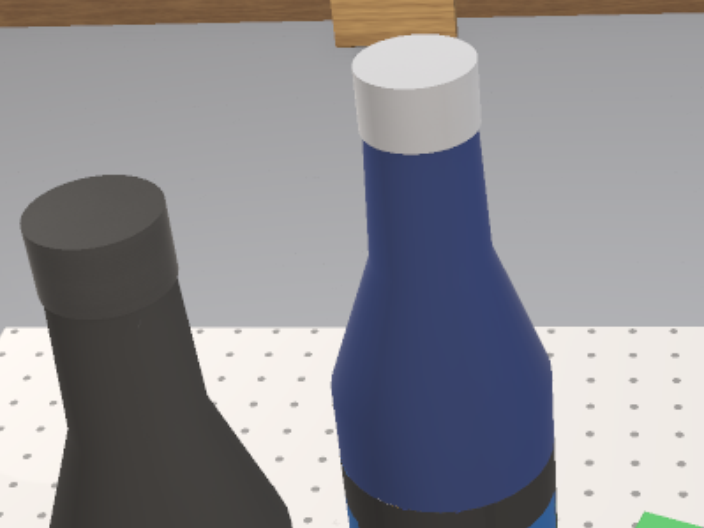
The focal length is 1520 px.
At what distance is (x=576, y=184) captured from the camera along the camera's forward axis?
97.29 inches

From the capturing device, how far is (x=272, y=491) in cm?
36.4

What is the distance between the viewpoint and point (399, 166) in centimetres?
36.1

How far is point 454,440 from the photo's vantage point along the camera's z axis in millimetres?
385

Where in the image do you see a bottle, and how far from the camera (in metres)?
(443, 408), 0.384 metres

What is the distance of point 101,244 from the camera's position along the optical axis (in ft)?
1.00

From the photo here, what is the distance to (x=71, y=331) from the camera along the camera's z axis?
0.32m

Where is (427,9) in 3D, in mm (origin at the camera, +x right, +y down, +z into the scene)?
(147, -490, 2933)

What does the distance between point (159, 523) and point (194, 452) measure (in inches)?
0.68

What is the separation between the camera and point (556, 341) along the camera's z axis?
65.1 cm

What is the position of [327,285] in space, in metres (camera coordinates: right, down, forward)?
(-0.037, 0.032, 2.293)

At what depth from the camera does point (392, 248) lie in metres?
0.38

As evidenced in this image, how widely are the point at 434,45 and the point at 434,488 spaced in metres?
0.11
